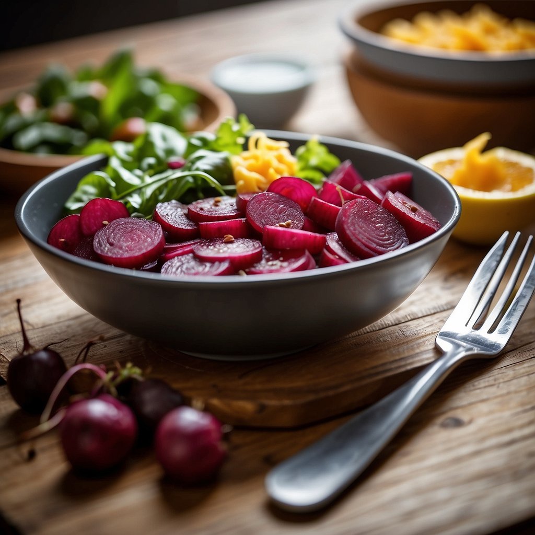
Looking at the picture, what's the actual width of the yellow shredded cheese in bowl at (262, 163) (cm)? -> 3.5 centimeters
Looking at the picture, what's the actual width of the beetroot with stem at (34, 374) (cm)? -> 2.8 centimeters
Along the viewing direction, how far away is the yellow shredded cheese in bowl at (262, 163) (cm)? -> 58.1 centimeters
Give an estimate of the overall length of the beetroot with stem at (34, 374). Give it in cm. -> 5.4 centimeters
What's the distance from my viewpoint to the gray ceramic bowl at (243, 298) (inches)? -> 18.3 inches
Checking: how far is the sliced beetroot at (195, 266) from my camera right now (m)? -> 0.490 meters
